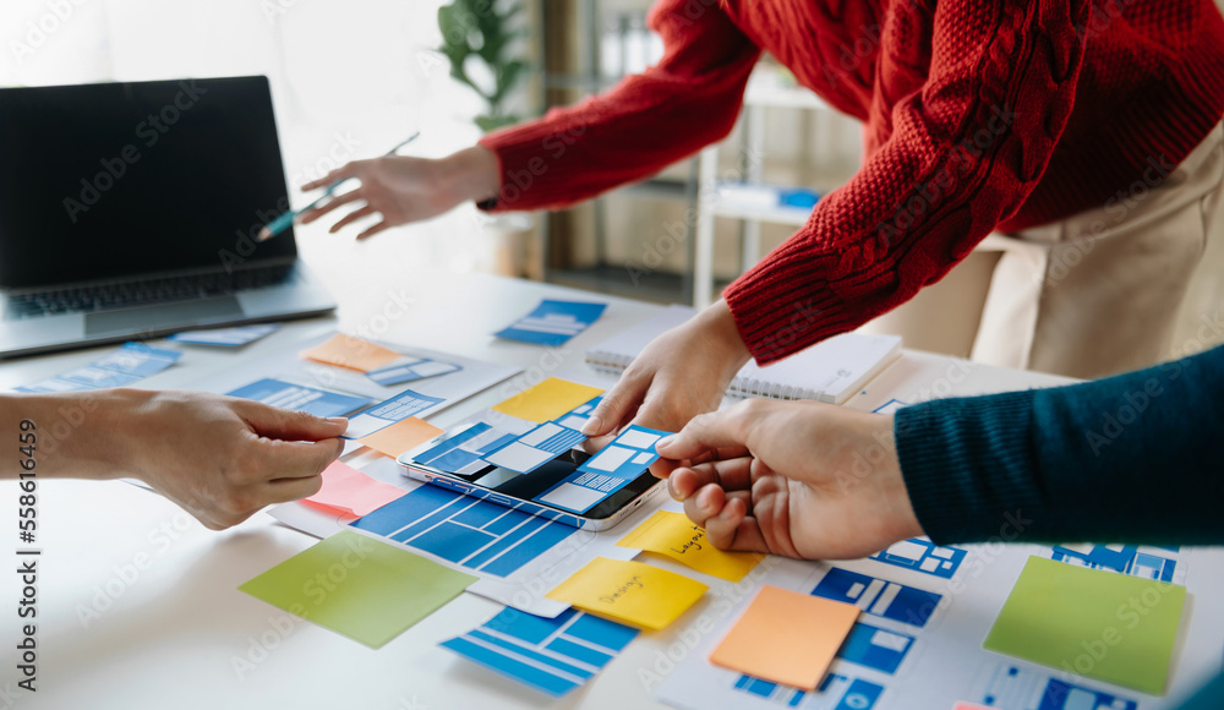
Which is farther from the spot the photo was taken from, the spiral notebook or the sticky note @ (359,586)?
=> spiral notebook
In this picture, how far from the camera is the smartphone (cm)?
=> 65.8
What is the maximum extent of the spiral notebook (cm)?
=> 20.1
